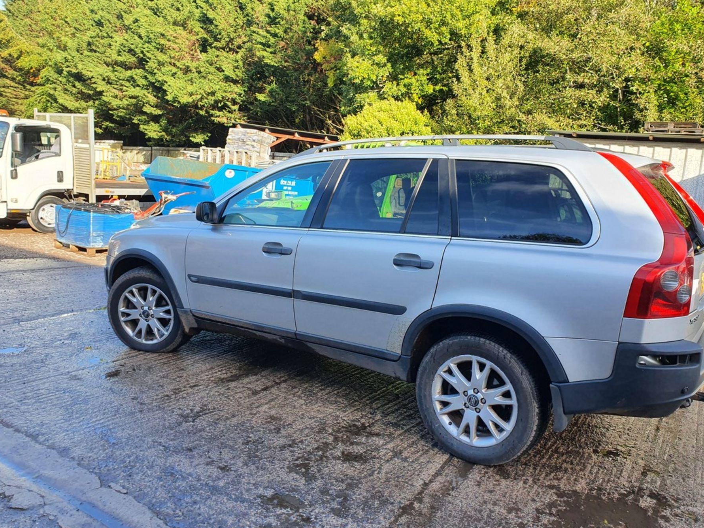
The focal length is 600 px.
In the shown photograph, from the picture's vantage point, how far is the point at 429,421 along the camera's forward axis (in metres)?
3.61

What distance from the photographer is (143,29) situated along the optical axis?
31.9 meters

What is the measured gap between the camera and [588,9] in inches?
559

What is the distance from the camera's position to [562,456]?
363 cm

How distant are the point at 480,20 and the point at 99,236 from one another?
36.4 feet

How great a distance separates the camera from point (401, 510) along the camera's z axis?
300 cm

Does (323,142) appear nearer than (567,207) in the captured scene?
No

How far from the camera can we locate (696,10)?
13.5 metres

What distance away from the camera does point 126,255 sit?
515cm

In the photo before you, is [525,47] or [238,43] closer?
[525,47]

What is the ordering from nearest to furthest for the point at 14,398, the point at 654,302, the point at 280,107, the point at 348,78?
the point at 654,302
the point at 14,398
the point at 348,78
the point at 280,107

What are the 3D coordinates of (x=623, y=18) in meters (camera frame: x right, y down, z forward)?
(6.04, -5.46, 13.35)

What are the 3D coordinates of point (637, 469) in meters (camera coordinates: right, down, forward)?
(1.67, 1.20, 3.50)

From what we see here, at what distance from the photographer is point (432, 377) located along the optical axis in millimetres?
3567

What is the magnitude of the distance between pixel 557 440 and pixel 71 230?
9.49 meters

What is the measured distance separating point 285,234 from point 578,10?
42.6 feet

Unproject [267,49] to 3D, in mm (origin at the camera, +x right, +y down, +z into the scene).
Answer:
(-3771, -9500, 26829)

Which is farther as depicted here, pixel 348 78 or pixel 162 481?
pixel 348 78

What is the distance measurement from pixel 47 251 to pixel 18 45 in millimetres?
43732

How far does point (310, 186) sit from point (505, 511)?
2.50m

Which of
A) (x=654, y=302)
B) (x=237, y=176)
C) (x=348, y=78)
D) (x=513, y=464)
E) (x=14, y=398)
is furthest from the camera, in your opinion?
(x=348, y=78)

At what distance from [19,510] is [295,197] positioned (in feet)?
8.19

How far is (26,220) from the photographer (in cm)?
1362
